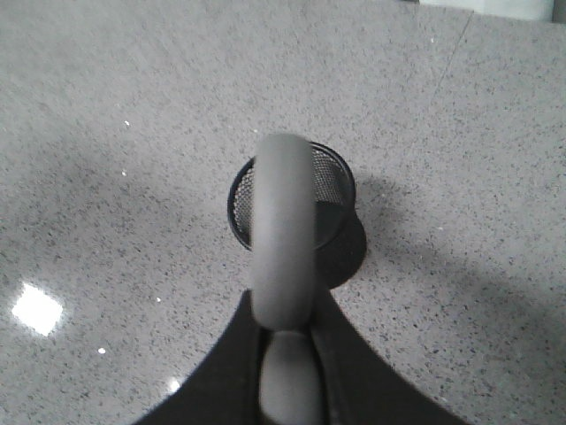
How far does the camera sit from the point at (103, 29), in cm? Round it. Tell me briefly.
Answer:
The camera is separated from the point at (103, 29) by 59 cm.
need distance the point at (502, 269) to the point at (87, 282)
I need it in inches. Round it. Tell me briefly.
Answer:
The point at (502, 269) and the point at (87, 282) are 14 in apart.
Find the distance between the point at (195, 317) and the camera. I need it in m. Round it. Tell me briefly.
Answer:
The distance between the lens and the point at (195, 317) is 0.37 m.
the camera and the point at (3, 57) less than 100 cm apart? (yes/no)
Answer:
yes
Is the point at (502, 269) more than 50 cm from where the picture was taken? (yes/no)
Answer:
no
